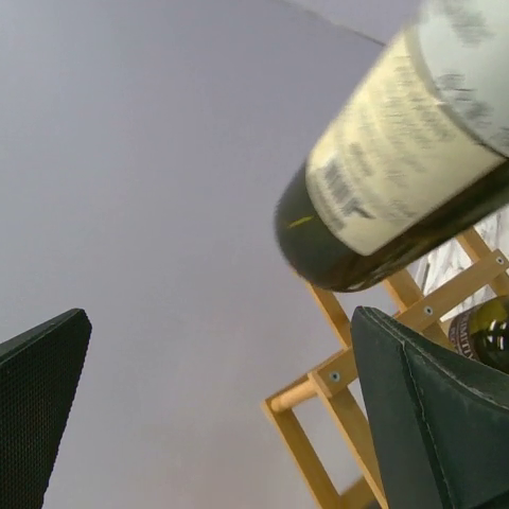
[request] Is the bottle at pixel (501, 89) right of the gripper or left of it?
[reply] right
[request] Please say if the wooden wine rack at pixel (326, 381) is on the left or right of the tool.
[reply] right
[request] how far forward must the claw go to be level with the wooden wine rack
I need it in mm.
[reply] 55
[request] How far does the TCP still need to travel forward to reach the level of the bottle at pixel (501, 89)? I need it in mm.
[reply] 30
